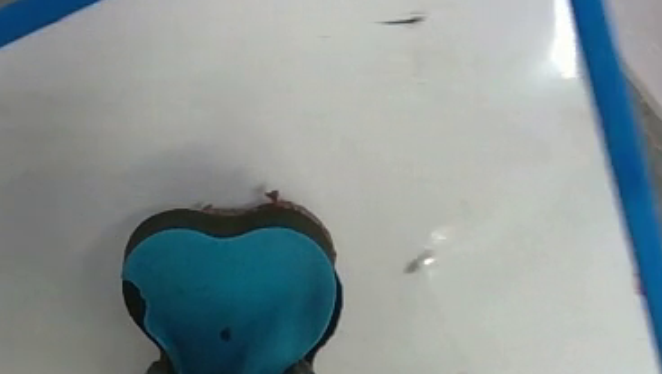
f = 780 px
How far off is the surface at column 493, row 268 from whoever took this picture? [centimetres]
14.8
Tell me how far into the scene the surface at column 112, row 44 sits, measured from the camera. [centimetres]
13.8
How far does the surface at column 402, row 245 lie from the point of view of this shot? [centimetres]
14.7
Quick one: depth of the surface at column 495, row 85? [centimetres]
13.9
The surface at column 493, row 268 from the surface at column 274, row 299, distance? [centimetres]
4.4
